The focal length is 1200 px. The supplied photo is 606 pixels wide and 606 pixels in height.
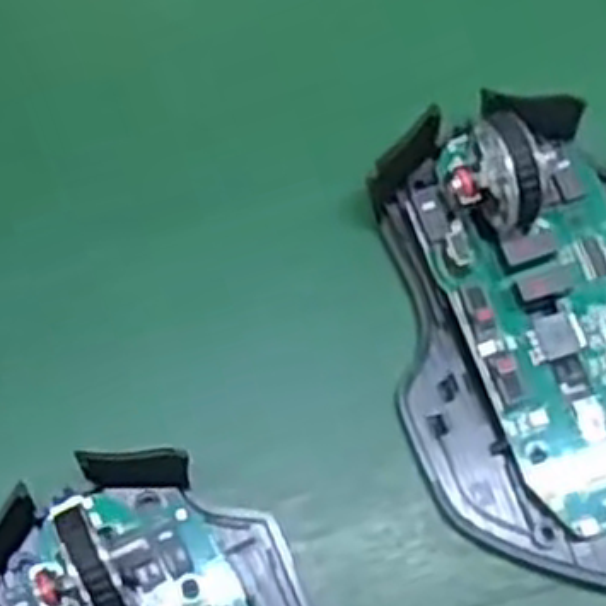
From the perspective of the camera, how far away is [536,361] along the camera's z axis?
0.282 metres

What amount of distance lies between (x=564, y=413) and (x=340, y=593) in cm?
6.5

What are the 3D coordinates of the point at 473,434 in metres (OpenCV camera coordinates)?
(0.040, 0.031, 0.283)

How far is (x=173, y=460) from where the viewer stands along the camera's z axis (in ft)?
0.878

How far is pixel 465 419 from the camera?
28.4cm

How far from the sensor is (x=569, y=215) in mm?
295

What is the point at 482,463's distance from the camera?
280mm

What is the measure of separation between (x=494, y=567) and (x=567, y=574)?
0.055ft

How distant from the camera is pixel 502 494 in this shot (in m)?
0.278

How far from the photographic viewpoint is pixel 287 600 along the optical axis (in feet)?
0.873

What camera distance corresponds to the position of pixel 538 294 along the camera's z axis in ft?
0.944

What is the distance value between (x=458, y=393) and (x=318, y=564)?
0.052m

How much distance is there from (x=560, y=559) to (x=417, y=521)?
33mm

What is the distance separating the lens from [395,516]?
27.7 cm

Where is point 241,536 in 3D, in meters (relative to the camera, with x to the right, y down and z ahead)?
(-0.014, 0.053, 0.270)

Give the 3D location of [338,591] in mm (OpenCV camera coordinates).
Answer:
(8, 65, 269)

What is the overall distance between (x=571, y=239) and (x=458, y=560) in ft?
0.266
